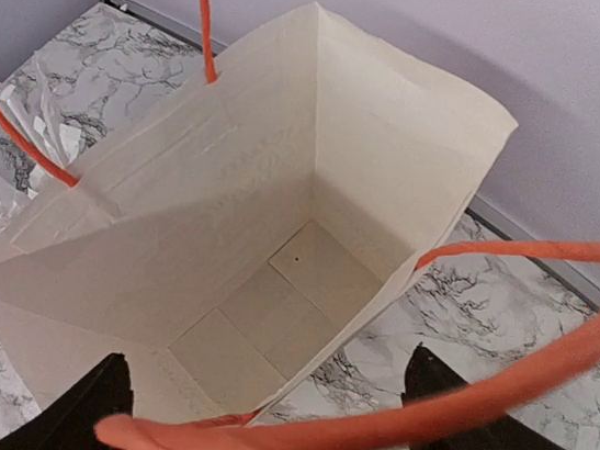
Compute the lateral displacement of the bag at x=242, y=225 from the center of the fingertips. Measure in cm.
Lining my fingers up with the bag at x=242, y=225 takes a sideways move of 1.7 centimeters left.

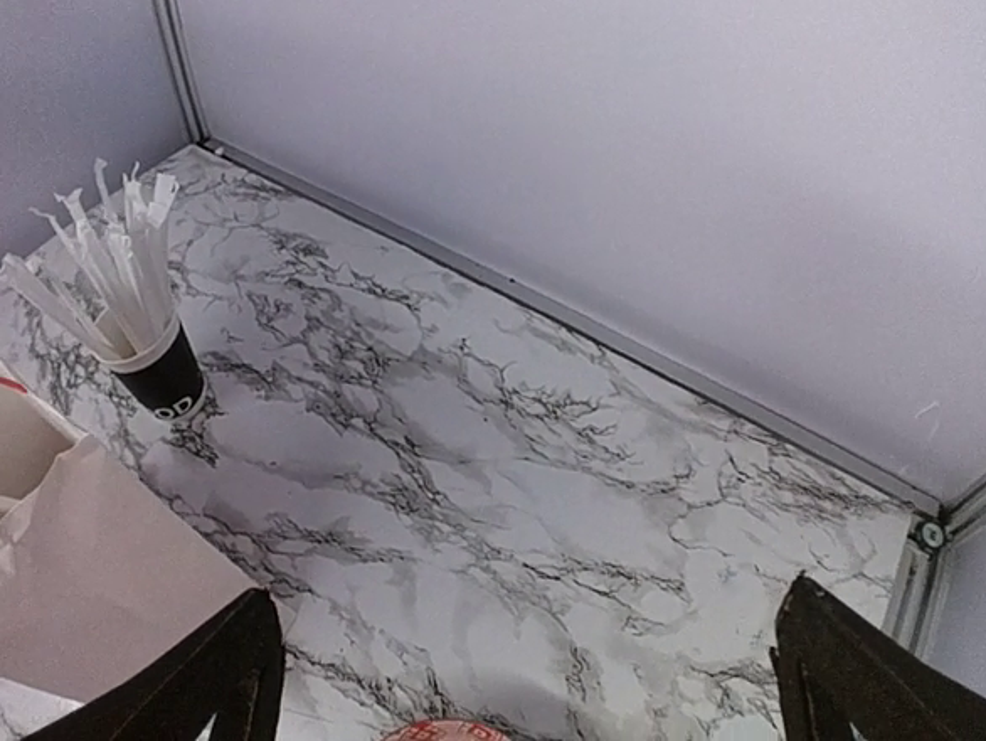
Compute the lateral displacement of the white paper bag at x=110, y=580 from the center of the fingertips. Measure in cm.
Lining my fingers up with the white paper bag at x=110, y=580 takes a sideways move of 18.5 centimeters left.

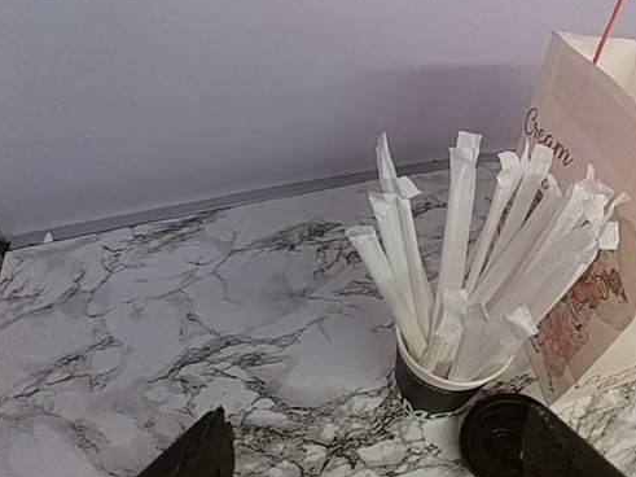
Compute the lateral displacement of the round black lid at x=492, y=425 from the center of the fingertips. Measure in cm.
Lining my fingers up with the round black lid at x=492, y=425 takes a sideways move of 10.1 centimeters right.

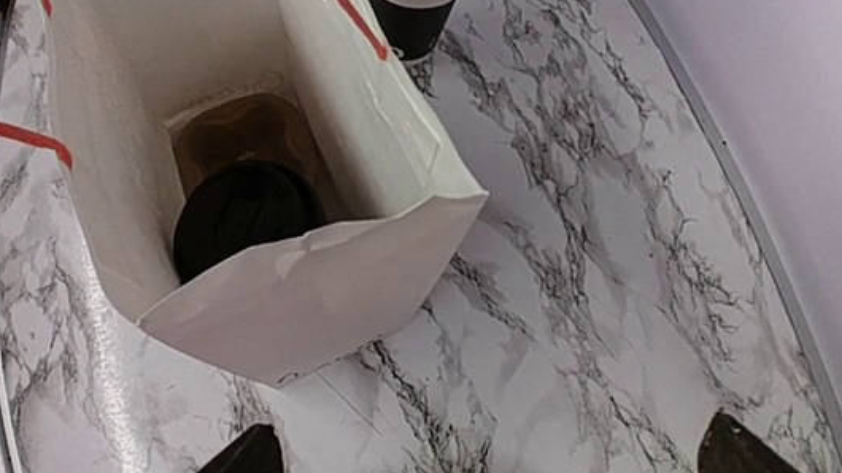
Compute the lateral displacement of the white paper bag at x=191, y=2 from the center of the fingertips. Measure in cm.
Lining my fingers up with the white paper bag at x=191, y=2 takes a sideways move of 17.4 centimeters left.

